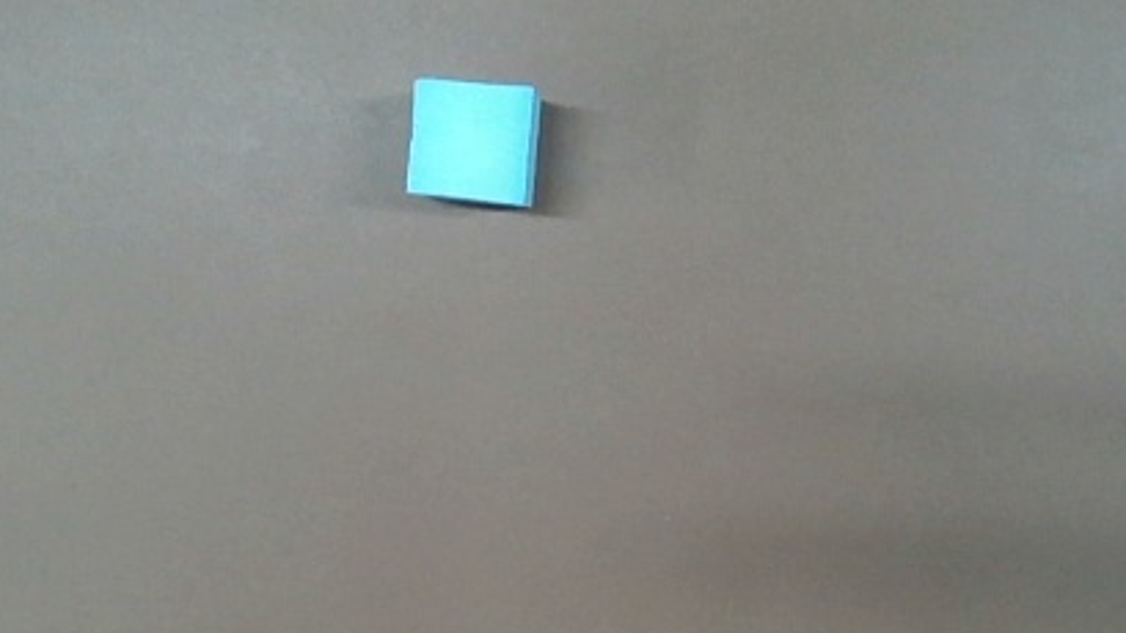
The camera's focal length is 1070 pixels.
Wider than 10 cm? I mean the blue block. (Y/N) N
